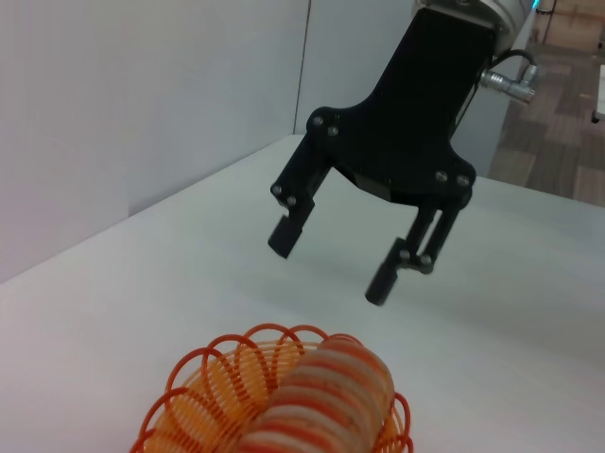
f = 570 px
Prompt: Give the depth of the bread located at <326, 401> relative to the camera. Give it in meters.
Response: approximately 0.293 m

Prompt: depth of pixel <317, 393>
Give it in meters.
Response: approximately 0.299 m

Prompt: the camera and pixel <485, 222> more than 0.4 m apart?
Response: yep

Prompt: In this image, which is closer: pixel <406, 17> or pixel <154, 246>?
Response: pixel <154, 246>

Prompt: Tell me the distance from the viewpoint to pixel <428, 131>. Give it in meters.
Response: approximately 0.274 m

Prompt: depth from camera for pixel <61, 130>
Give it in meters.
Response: approximately 0.467 m

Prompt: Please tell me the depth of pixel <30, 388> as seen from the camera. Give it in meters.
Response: approximately 0.364 m

